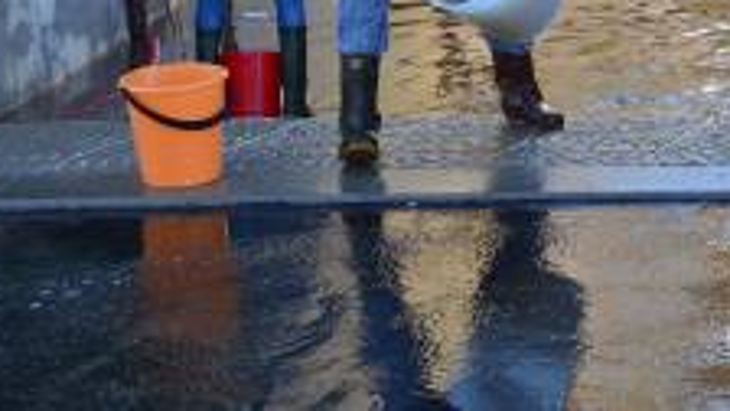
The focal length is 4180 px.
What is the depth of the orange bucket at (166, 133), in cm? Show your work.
Edges: (172, 61), (172, 189)
Actual size: about 34.5 cm
Size in pixels = 189 - 61 = 128 px
Depth = focal length * actual size / size in pixels = 4180 * 34.5 / 128 = 1126.6 cm
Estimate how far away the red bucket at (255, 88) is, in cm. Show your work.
Edges: (252, 50), (252, 118)
Actual size: about 23.8 cm
Size in pixels = 118 - 50 = 68 px
Depth = focal length * actual size / size in pixels = 4180 * 23.8 / 68 = 1463.0 cm
